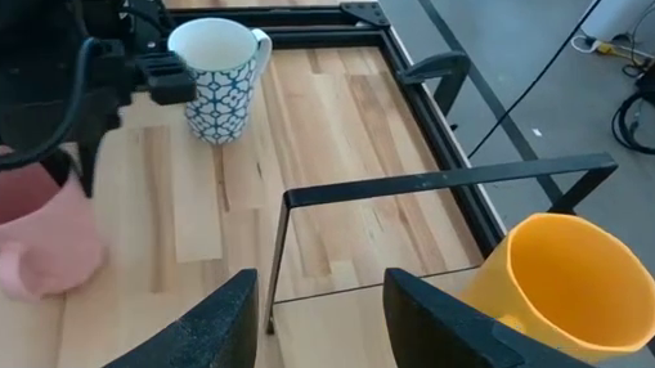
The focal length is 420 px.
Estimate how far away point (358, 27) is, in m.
0.59
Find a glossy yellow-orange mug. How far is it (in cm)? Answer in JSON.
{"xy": [562, 285], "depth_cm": 27.8}
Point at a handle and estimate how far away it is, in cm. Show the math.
Position in the image: (10, 256)
Edge pixels: (6, 243), (22, 299)
Span in the image = sqrt((22 - 6)^2 + (299 - 243)^2) = 58 px
Physical span ≈ 3.9 cm
Depth = focal length * physical span / span in the image = 420 * 3.9 / 58 = 28.2 cm
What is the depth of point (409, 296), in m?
0.09
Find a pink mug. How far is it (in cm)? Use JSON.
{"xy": [19, 196], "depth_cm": 32.0}
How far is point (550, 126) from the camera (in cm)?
189.4
